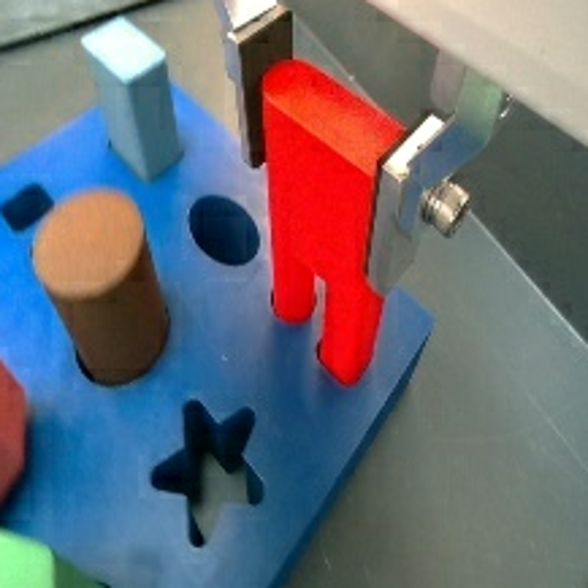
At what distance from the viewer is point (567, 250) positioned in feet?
0.87

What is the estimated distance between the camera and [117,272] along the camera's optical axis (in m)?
0.15

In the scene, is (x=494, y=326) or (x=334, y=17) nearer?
(x=494, y=326)

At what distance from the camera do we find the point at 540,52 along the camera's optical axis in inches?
2.48

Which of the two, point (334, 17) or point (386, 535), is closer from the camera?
point (386, 535)

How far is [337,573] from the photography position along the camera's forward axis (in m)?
0.20

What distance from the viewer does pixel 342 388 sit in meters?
0.19

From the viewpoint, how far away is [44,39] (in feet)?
1.29

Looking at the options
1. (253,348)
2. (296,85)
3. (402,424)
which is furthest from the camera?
(402,424)

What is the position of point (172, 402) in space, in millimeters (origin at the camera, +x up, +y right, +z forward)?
(-35, -53, 185)

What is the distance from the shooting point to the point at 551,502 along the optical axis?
0.22m

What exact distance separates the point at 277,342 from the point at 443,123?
0.385 feet

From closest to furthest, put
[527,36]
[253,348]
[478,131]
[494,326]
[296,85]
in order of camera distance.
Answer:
[527,36] < [478,131] < [296,85] < [253,348] < [494,326]

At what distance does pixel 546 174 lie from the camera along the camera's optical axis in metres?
0.26

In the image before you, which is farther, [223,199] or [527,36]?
[223,199]

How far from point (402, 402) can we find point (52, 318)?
18.3cm

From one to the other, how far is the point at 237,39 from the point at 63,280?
0.282 feet

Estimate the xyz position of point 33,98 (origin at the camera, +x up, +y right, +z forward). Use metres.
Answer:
(0.122, -0.217, 0.352)

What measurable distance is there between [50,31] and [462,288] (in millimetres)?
401

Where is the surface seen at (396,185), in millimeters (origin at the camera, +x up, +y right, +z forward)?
(20, 25, 102)

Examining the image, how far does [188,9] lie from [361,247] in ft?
1.25

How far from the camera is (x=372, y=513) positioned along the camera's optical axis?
21.4 cm

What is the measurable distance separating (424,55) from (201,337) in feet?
0.78
